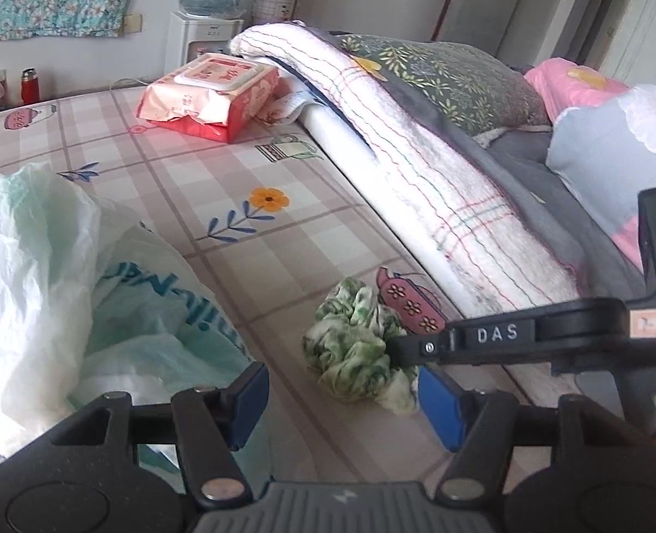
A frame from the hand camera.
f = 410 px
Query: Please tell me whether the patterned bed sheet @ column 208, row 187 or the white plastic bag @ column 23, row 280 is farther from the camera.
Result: patterned bed sheet
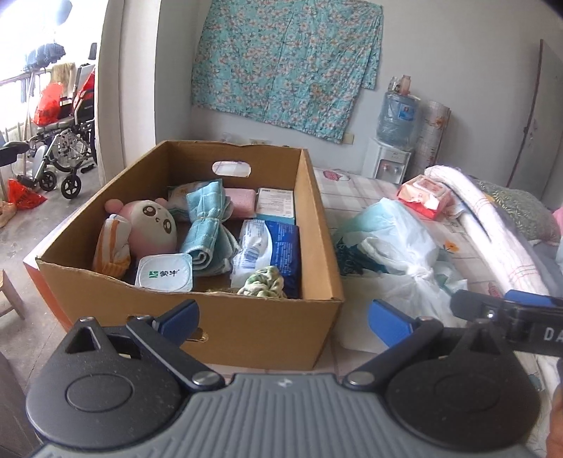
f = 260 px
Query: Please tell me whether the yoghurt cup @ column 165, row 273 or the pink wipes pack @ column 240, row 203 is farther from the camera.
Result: pink wipes pack
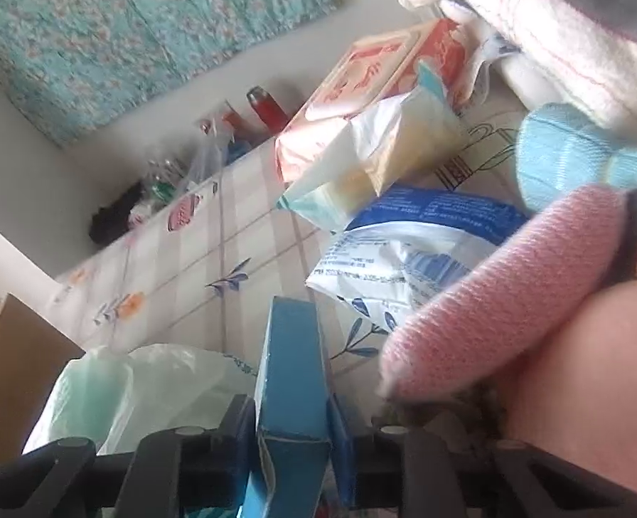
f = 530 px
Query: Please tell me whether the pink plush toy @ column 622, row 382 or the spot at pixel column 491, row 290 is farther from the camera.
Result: spot at pixel column 491, row 290
